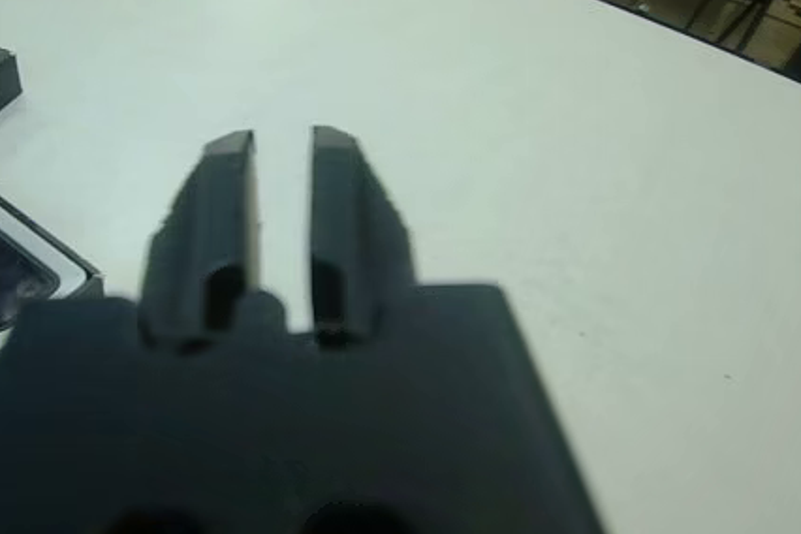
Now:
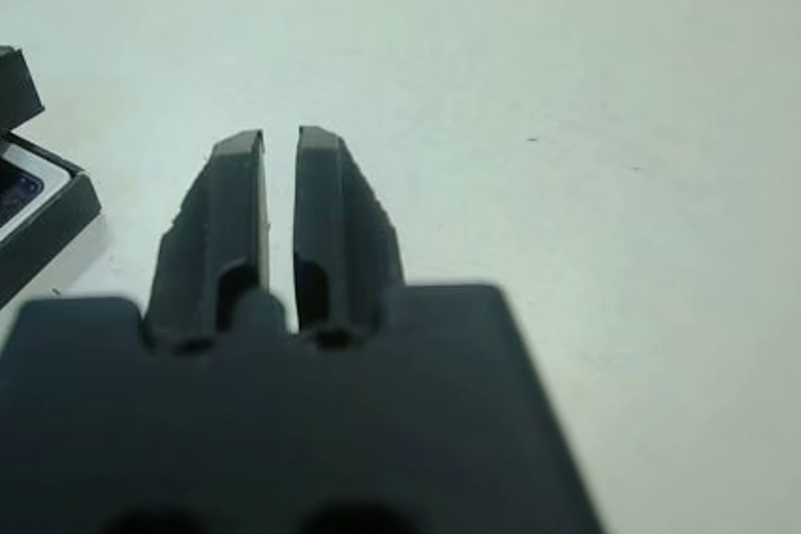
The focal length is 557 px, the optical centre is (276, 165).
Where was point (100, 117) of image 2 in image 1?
[110, 206]
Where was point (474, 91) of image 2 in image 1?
[448, 234]
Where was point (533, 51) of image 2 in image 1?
[501, 203]
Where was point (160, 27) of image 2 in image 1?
[174, 121]
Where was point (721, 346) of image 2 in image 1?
[630, 514]
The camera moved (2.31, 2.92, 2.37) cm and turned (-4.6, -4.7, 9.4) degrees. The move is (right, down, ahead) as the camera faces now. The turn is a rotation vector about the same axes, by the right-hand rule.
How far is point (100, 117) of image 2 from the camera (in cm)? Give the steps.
In image 1: (110, 206)
Lens distortion: small
With the camera's turn undone = (110, 206) rotated by (4.6, 4.7, -9.4) degrees = (164, 183)
Disparity in y = 183 - 117 = 66 px
Pixels from centre = 183 - 165 = 18 px
Depth = (focal length * move down - pixels from centre * move ahead) / disparity = (557 * 2.92 - 18 * 2.37) / 66 = (1626.44 - 42.66) / 66 = 1583.78 / 66 = 24.0 cm
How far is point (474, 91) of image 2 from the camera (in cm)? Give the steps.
In image 1: (448, 234)
Lens distortion: small
With the camera's turn undone = (448, 234) rotated by (4.6, 4.7, -9.4) degrees = (504, 157)
Disparity in y = 157 - 91 = 66 px
Pixels from centre = 157 - 165 = -8 px
Depth = (focal length * move down - pixels from centre * move ahead) / disparity = (557 * 2.92 - (-8) * 2.37) / 66 = (1626.44 - (-18.96)) / 66 = 1645.4 / 66 = 24.9 cm
